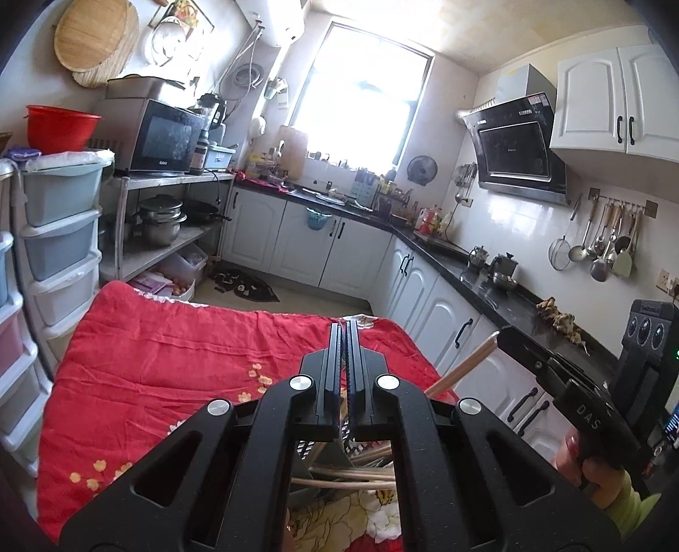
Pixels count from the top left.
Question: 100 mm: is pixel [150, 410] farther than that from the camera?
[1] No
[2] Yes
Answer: 2

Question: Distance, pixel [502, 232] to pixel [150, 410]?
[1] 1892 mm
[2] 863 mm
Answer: 1

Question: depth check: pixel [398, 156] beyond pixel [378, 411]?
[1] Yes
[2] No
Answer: 1

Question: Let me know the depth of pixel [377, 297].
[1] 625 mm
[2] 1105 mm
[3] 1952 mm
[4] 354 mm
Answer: 3

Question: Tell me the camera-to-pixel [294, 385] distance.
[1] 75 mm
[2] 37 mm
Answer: 1

